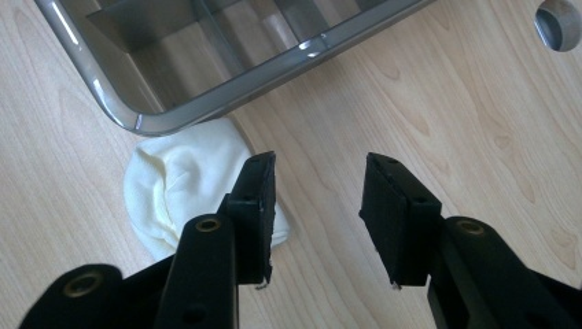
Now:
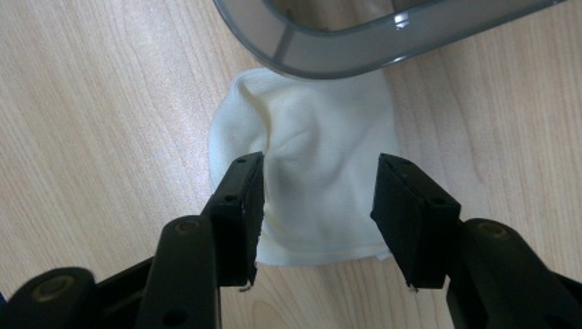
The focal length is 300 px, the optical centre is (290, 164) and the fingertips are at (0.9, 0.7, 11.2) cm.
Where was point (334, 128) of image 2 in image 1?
[209, 168]
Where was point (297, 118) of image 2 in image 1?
[180, 164]
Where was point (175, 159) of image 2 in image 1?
[106, 213]
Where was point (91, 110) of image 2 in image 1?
[39, 189]
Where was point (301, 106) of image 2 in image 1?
[183, 157]
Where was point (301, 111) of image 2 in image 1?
[183, 160]
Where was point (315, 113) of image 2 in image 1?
[194, 160]
